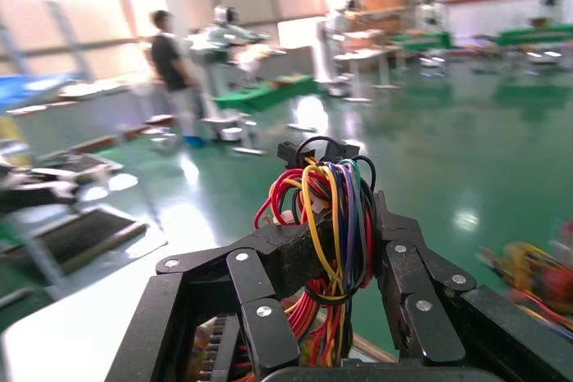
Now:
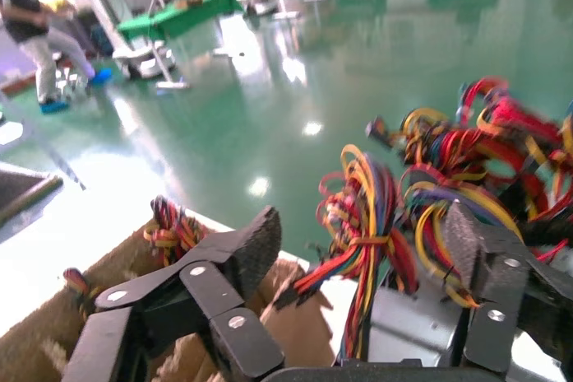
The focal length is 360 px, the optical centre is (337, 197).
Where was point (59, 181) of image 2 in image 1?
[145, 226]
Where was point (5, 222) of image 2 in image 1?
[95, 257]
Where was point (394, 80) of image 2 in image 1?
[456, 169]
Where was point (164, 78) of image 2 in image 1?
[241, 143]
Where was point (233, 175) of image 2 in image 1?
hidden
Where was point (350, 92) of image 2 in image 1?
[412, 176]
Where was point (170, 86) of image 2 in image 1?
[246, 151]
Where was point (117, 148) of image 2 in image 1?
[191, 201]
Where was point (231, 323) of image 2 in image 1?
on the gripper
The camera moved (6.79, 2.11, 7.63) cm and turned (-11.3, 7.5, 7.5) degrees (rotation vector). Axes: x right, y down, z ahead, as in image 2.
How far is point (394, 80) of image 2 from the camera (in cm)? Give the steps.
Same point in image 1: (456, 169)
Lens distortion: small
Corrected for the turn = (456, 169) rotated by (11.3, -7.5, -7.5) degrees = (400, 85)
Disparity in x = 400 - 394 = 6 px, too small to triangulate
Depth by eye ≈ 291.7 cm
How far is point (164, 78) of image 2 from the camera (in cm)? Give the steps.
Same point in image 1: (241, 143)
Lens distortion: small
Corrected for the turn = (241, 143) rotated by (11.3, -7.5, -7.5) degrees = (170, 81)
Disparity in x = 170 - 164 = 6 px, too small to triangulate
Depth by eye ≈ 399.6 cm
